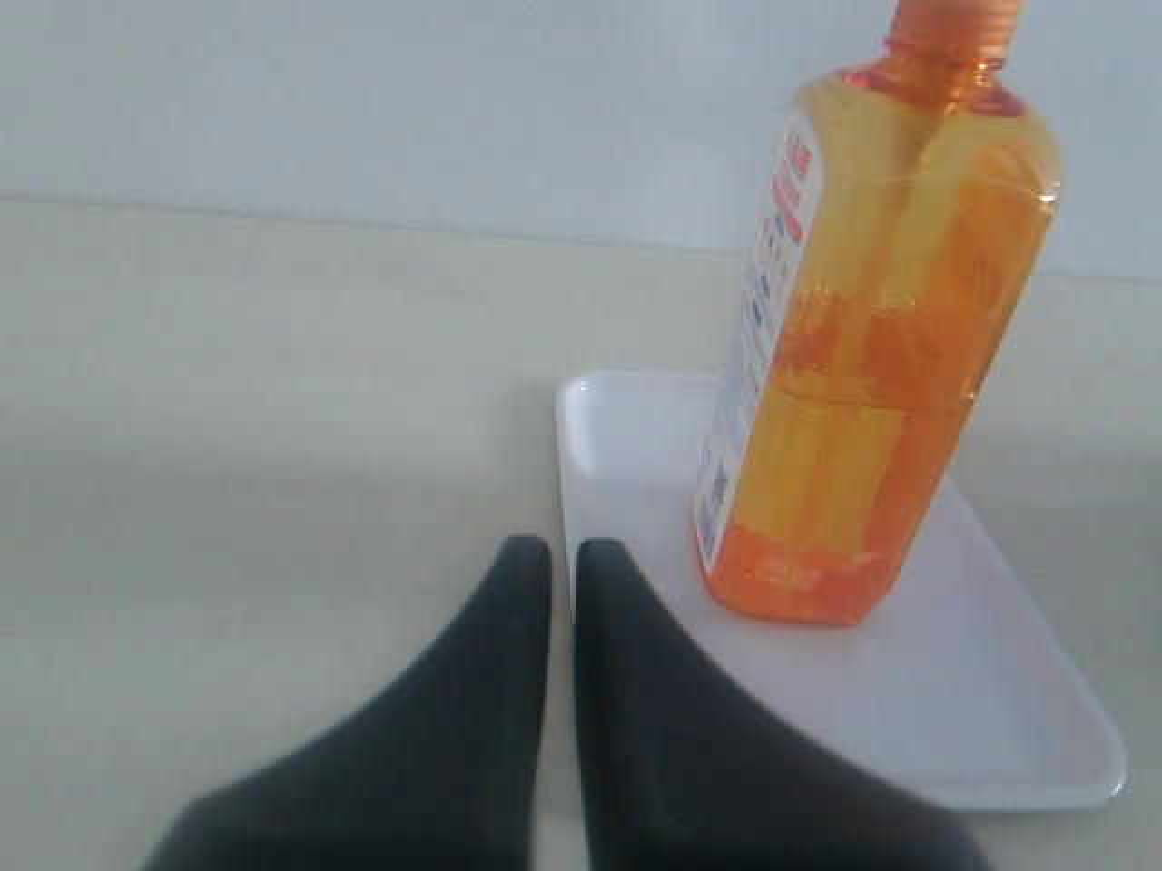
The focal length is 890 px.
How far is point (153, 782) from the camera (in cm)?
28.9
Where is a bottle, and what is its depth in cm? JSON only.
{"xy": [917, 180], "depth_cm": 27.0}
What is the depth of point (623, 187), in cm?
67.7
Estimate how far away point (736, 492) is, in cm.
34.3
